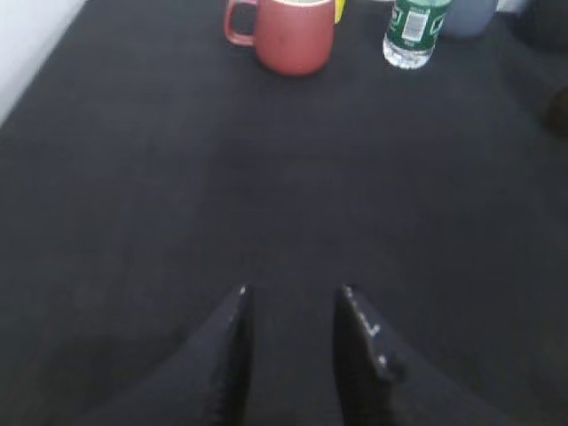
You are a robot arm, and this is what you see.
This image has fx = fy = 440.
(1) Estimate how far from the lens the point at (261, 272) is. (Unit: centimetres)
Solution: 32.5 centimetres
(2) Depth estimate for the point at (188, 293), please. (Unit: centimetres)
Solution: 30.9 centimetres
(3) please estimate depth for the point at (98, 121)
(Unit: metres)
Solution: 0.421 metres
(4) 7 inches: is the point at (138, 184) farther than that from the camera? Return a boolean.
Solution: true
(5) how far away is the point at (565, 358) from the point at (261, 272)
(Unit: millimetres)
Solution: 217 millimetres
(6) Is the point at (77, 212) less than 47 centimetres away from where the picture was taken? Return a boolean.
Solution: true
